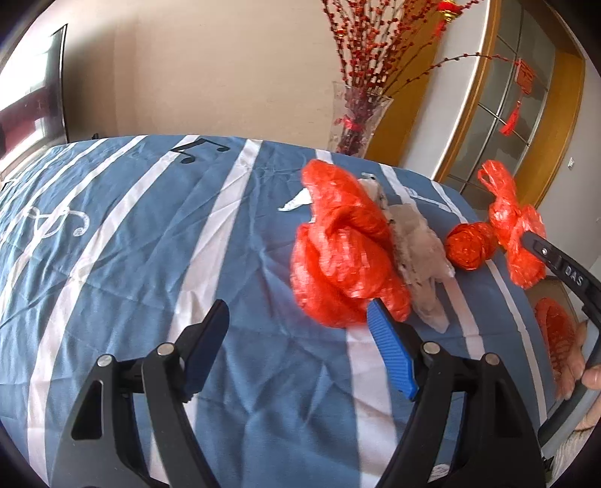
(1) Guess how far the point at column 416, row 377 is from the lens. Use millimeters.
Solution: Estimated at 61 mm.
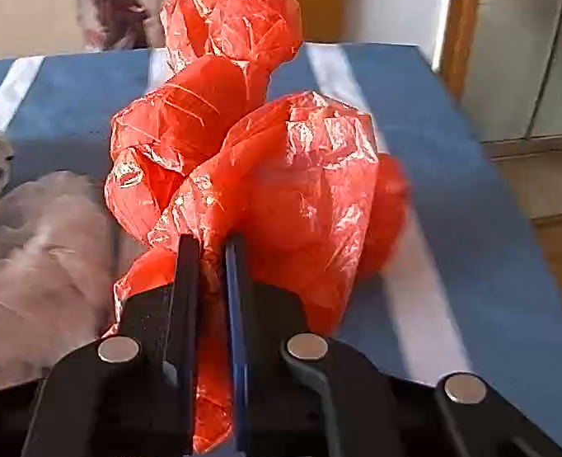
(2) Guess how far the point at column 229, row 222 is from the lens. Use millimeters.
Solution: Estimated at 110 mm.
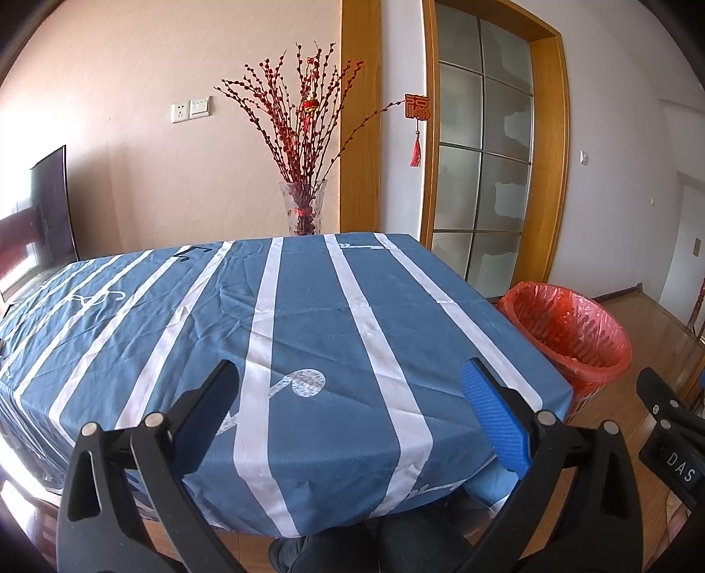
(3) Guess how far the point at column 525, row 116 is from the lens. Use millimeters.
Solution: Estimated at 1238 mm.
